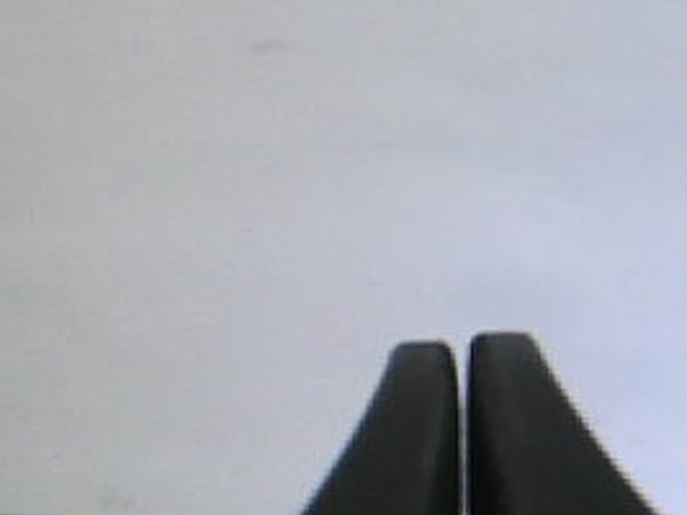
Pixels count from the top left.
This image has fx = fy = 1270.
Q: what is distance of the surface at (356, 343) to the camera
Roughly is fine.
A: 110 centimetres
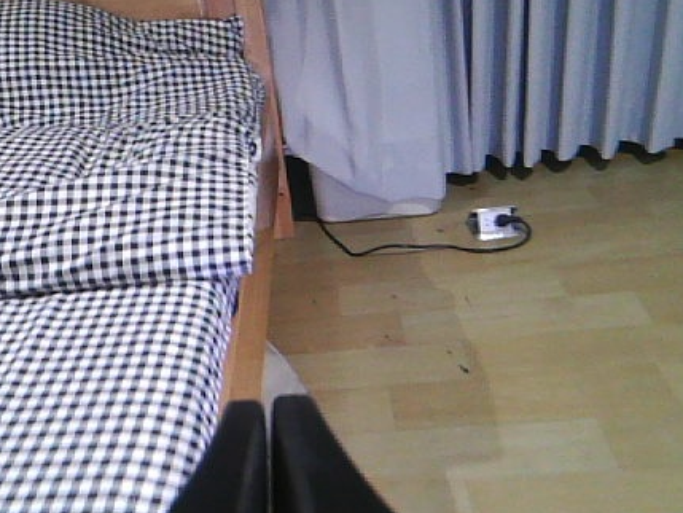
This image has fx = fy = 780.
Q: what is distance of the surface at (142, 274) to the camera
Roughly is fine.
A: 102 centimetres
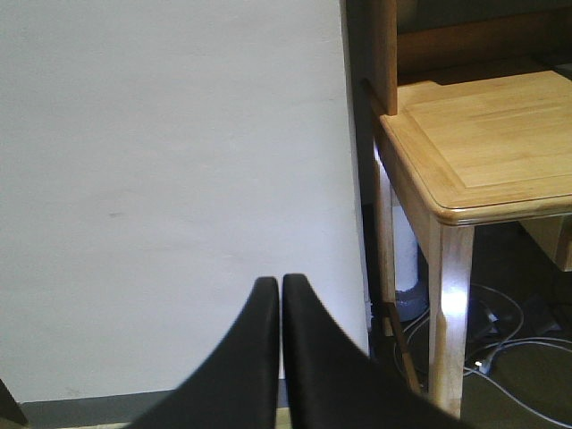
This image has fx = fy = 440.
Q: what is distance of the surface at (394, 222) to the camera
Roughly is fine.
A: 113 centimetres
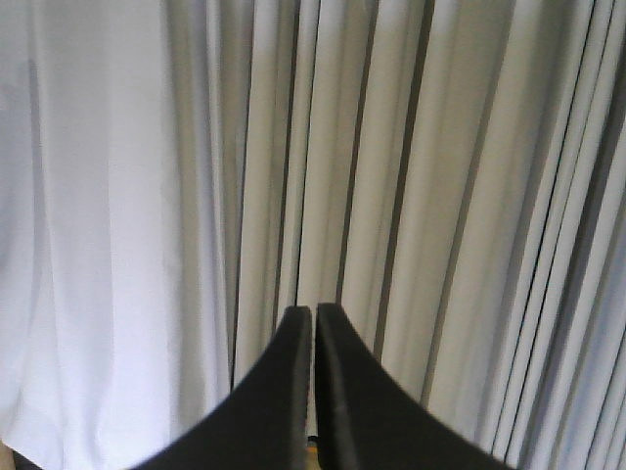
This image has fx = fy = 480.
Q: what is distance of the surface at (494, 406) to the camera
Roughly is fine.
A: 119 centimetres
